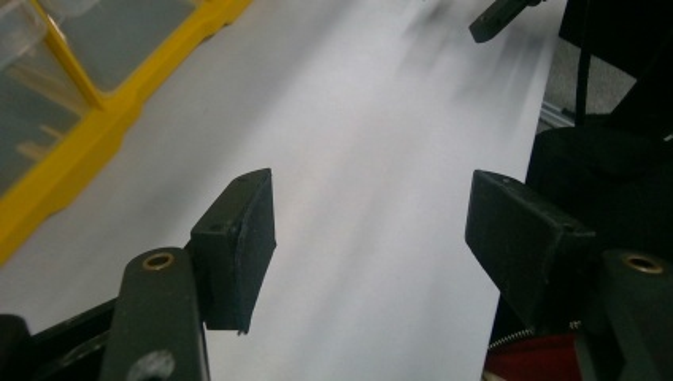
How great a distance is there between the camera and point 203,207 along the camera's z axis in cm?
22.5

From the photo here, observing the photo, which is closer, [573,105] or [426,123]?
[426,123]

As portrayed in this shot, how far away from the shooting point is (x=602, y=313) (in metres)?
0.066

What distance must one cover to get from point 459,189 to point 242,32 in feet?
0.729

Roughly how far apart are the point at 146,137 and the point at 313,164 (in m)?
0.117

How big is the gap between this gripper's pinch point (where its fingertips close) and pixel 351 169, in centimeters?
14.7

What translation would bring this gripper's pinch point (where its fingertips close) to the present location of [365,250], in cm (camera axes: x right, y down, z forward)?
(1.0, 3.8, 12.2)

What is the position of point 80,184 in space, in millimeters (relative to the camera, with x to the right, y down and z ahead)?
(-156, -4, 208)

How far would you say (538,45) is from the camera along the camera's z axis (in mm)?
357

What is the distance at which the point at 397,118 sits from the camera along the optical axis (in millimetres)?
286

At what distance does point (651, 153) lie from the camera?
316 mm

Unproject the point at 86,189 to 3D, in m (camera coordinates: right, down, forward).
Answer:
(-0.158, -0.001, 0.215)

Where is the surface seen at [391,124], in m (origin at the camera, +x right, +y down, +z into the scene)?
(0.044, -0.054, 0.281)

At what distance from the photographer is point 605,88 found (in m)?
1.272

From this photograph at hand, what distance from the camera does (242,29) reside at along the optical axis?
293 millimetres

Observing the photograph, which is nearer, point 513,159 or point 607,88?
point 513,159

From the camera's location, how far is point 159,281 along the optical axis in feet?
0.207

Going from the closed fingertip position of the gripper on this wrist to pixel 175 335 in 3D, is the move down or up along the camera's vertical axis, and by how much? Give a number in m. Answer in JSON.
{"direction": "down", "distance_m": 0.020}

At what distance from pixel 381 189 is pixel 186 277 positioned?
0.201m

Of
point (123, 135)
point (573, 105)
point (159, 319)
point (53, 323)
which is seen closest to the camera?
point (159, 319)

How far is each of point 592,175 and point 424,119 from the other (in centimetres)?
15.1

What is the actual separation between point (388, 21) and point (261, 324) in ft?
0.959

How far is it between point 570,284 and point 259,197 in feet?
0.246

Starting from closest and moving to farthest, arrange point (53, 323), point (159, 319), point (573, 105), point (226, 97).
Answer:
point (159, 319) → point (53, 323) → point (226, 97) → point (573, 105)

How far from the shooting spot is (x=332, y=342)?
0.206 m

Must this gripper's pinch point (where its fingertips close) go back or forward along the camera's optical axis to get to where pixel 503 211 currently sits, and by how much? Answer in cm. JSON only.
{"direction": "back", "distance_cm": 2.3}
